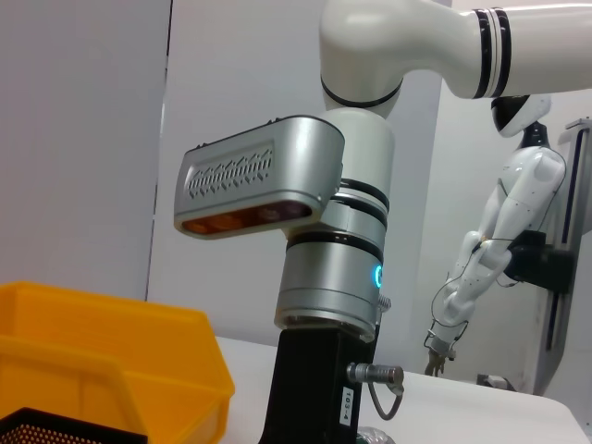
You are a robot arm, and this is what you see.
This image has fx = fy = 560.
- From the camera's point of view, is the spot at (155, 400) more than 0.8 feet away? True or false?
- true
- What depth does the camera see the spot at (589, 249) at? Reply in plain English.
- Looking through the camera, the spot at (589, 249) is about 6.0 feet away.
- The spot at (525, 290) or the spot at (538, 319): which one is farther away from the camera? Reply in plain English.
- Comparing the spot at (525, 290) with the spot at (538, 319), the object at greater depth is the spot at (525, 290).
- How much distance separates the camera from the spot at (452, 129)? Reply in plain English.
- The spot at (452, 129) sits 8.4 feet from the camera.
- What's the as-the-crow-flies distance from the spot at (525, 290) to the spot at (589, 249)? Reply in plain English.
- The 3D distance between the spot at (525, 290) and the spot at (589, 249) comes to 2.0 feet.
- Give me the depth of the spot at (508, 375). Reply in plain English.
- The image puts the spot at (508, 375) at a depth of 8.0 feet.
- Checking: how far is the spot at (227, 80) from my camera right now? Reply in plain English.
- The z-distance from the camera to the spot at (227, 80) is 2.7 feet.
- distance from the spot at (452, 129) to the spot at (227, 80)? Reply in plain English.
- The straight-line distance between the spot at (452, 129) and the spot at (227, 80) is 6.4 feet.
